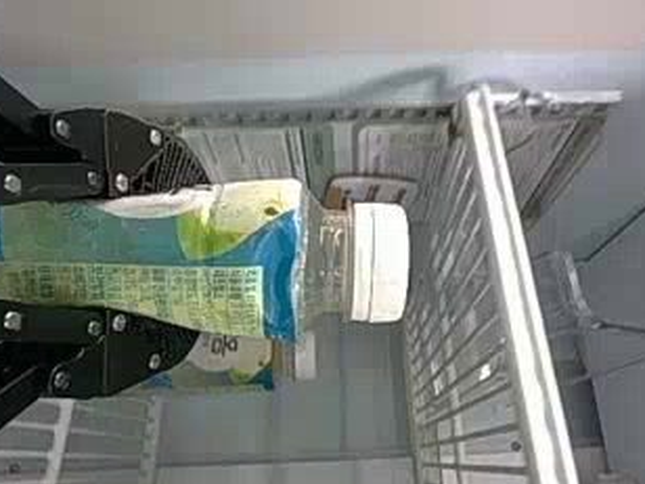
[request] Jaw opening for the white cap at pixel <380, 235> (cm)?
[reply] about 1.9 centimeters
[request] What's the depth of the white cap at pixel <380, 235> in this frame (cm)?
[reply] about 14.6 centimeters
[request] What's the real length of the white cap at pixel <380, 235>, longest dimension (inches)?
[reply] about 1.5 inches
